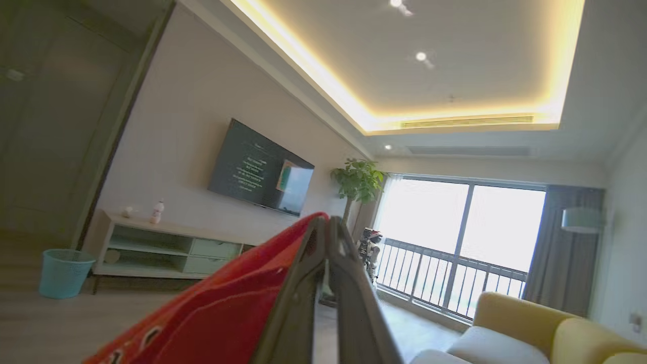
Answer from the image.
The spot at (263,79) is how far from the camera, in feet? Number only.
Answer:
8.1
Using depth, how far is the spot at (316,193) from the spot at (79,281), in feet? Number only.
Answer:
7.1
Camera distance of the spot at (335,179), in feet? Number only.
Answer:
10.7
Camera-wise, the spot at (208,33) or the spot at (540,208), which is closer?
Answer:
spot at (208,33)
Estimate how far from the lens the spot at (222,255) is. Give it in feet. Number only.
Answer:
6.7
